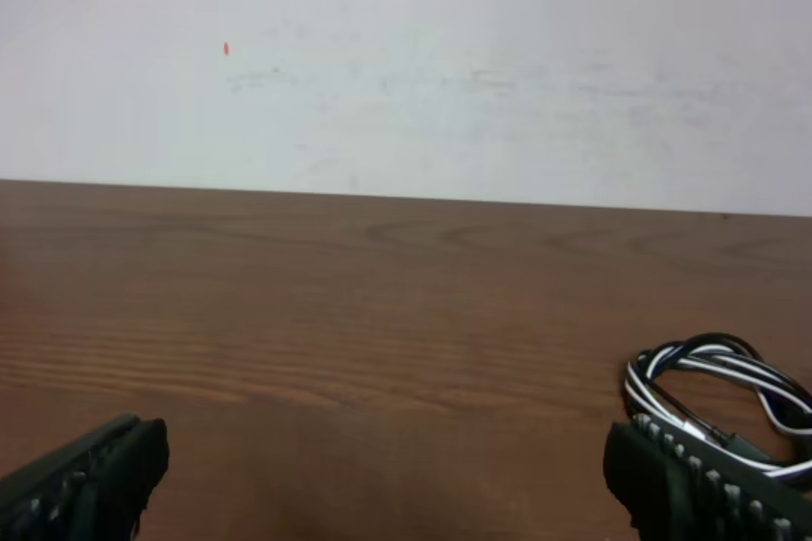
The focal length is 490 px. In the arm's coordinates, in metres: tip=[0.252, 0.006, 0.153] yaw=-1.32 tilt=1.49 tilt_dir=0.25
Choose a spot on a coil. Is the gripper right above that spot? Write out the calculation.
Coil: pixel (725, 398)
Where the gripper would land: below the picture
Error right in the picture ≈ 0.242 m
Error up in the picture ≈ 0.182 m
Picture right, in the arm's axes = (cos(yaw), sin(yaw)) = (cos(-1.32), sin(-1.32)) = (0.248, -0.969)
Picture up, in the arm's axes = (-sin(yaw), cos(yaw)) = (0.969, 0.248)
Move = error right × picture right + error up × picture up = 0.242 × (0.248, -0.969) + 0.182 × (0.969, 0.248) = (0.236, -0.189) m
New position = tip + move = (0.252, 0.006) + (0.236, -0.189) = (0.488, -0.183) m
Length of the move = √(0.236² + (-0.189)²) = 0.302 m
Lined up (within 0.02 m)? 0.302 ≥ 0.02, so no
